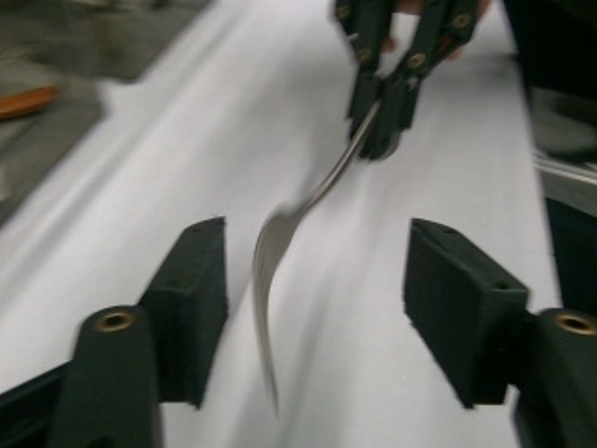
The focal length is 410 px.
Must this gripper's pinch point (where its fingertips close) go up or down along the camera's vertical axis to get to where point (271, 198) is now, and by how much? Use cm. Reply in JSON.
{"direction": "up", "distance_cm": 2.1}

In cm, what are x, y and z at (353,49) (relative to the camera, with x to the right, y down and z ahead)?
(2.6, -8.2, 19.2)

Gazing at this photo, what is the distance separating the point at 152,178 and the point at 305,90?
0.406 ft

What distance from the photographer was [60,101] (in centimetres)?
20.1

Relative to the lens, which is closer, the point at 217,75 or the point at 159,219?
the point at 159,219

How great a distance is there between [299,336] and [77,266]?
10.5 cm

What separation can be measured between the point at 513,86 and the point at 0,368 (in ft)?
1.15

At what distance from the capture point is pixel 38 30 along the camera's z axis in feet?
0.57

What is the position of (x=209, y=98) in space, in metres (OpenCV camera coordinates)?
(-0.058, -0.082, 0.261)

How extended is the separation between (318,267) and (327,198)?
0.04m

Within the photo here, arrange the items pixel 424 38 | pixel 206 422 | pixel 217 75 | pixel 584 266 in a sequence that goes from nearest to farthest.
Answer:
pixel 206 422, pixel 424 38, pixel 217 75, pixel 584 266

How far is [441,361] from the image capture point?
0.09m

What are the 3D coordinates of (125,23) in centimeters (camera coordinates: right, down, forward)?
(-10.4, -12.1, 23.9)

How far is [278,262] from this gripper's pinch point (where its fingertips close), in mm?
76

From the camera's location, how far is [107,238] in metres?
0.19

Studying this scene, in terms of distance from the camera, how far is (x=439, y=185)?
0.23 metres

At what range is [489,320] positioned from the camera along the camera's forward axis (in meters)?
0.07

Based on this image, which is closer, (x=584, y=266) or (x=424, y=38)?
(x=424, y=38)

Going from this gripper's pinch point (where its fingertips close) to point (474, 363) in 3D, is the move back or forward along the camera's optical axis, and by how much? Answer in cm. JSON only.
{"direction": "back", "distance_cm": 4.0}

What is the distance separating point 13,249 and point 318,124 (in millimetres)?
179

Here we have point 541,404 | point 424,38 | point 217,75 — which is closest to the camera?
point 541,404

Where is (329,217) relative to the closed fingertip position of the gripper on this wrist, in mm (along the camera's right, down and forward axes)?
(11, -11, 97)

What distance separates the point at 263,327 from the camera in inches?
6.58

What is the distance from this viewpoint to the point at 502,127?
0.895 feet

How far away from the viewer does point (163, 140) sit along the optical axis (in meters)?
0.23

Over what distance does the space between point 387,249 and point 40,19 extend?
0.19m
